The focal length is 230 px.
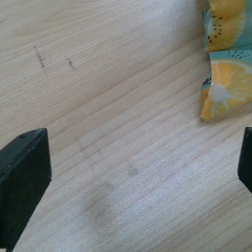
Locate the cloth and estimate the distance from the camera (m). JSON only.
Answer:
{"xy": [234, 88], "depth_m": 0.131}

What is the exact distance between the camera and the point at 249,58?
13.8cm

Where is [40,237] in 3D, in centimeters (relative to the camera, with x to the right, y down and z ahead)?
(-4.8, 6.2, 12.5)

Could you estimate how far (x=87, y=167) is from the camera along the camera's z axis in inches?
5.50

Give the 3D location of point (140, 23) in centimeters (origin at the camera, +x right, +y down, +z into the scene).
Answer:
(1.2, -8.5, 19.0)

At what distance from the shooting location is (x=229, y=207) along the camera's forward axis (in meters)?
0.119

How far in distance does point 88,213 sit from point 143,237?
32 millimetres

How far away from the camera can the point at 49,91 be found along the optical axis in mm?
170

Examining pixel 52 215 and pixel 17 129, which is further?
pixel 17 129

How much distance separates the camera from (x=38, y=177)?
84 mm

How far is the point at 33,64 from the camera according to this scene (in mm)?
185

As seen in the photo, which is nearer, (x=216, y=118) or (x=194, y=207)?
(x=194, y=207)

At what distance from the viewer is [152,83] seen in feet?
0.529

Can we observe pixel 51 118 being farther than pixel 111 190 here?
Yes

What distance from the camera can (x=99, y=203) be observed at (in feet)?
0.423

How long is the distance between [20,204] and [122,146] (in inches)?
3.12

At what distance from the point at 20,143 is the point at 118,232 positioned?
0.073 m

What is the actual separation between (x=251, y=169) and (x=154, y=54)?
0.371 ft
